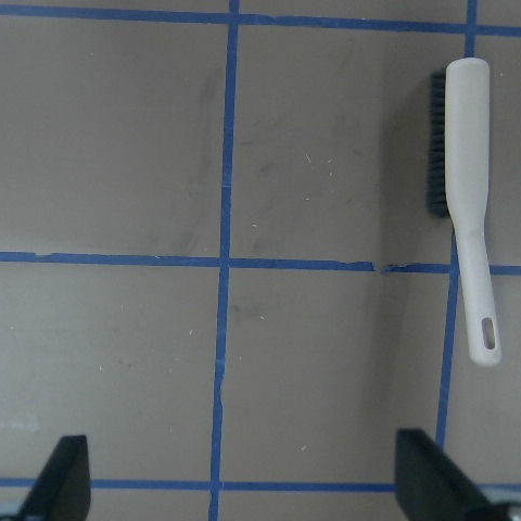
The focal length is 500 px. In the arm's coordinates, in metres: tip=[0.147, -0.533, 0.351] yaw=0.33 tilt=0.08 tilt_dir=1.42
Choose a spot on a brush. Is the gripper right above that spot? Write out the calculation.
Brush: at (460, 89)
Going straight down, the gripper lands at: (203, 307)
Gap right in the picture ~ 0.231 m
Gap up in the picture ~ 0.197 m
Picture right, in the arm's axes = (cos(yaw), sin(yaw)) = (cos(0.33), sin(0.33)) = (0.946, 0.324)
Picture up, in the arm's axes = (-sin(yaw), cos(yaw)) = (-0.324, 0.946)
Move = gap right * picture right + gap up * picture up = 0.231 * (0.946, 0.324) + 0.197 * (-0.324, 0.946) = (0.155, 0.261) m
Target = tip + move = (0.147, -0.533) + (0.155, 0.261) = (0.302, -0.272) m
Distance to move = sqrt(0.155**2 + 0.261**2) = 0.304 m
Lined up (within 0.02 m)? 0.304 >= 0.02, so no
